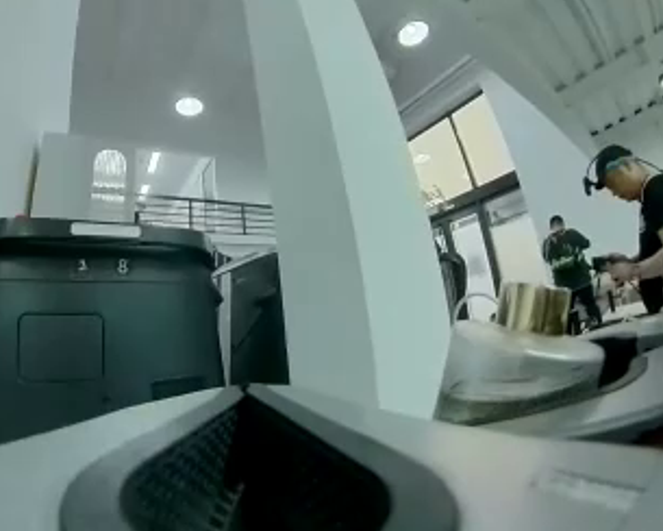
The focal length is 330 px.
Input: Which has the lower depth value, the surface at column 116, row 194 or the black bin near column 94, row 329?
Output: black bin near column 94, row 329
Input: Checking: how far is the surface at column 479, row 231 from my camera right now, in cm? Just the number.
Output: 584.5
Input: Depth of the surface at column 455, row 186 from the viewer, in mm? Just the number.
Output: 5929
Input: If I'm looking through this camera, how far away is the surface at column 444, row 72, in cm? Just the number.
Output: 531.4
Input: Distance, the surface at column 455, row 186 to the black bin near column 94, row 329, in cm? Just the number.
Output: 624.0
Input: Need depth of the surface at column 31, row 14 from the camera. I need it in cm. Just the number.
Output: 71.7
